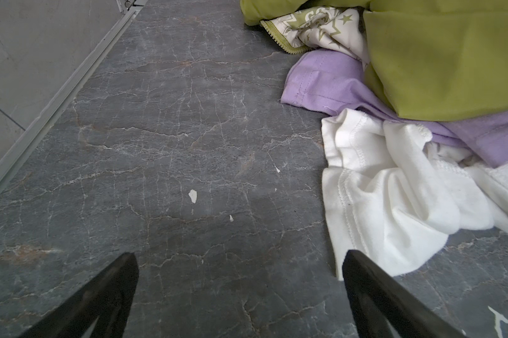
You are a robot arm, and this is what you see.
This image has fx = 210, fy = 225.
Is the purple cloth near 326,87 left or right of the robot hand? right
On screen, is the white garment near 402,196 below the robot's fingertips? No
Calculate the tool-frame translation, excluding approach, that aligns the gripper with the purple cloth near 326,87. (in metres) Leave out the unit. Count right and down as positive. 0.083, -0.046
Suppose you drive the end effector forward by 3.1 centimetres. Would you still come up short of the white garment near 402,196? Yes
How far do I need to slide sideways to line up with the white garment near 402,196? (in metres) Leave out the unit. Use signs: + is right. 0.106
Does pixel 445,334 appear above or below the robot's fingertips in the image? Below
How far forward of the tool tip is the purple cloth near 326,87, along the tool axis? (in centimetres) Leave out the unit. 13.9
